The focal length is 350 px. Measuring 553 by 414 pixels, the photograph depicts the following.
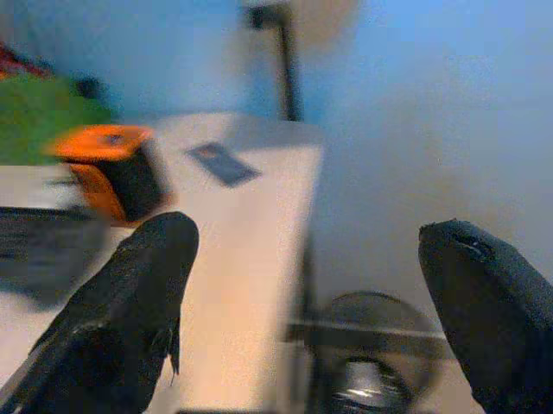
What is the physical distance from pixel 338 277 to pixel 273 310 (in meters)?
0.59

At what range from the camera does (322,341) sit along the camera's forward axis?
35.04 inches

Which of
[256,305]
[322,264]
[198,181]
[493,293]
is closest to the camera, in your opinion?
[493,293]

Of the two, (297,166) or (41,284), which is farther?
(297,166)

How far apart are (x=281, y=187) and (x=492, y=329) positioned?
0.30 m

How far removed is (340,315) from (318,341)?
9.4cm

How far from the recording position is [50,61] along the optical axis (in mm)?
578

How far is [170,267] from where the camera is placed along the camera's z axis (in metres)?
0.08

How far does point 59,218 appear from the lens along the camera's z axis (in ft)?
0.95

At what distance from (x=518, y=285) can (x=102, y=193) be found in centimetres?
32.0

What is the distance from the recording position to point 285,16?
45.8 cm

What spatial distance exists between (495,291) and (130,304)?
2.70 inches

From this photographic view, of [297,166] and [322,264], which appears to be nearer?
[297,166]

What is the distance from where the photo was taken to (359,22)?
46.2cm

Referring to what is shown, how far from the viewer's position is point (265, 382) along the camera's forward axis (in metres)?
0.20

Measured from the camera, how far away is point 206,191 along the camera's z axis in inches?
14.40

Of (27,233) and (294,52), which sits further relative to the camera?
(294,52)

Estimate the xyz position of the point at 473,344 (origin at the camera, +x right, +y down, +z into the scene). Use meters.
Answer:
(0.042, 0.030, 0.075)

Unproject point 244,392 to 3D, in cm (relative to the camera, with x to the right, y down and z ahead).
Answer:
(-1.9, 10.2, 19.2)

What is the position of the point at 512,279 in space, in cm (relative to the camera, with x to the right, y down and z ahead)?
(4.5, 1.4, 6.7)

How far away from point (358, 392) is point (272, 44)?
752mm

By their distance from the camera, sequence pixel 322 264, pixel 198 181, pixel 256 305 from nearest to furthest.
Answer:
pixel 256 305 → pixel 198 181 → pixel 322 264

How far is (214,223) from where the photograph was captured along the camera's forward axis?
31.9cm
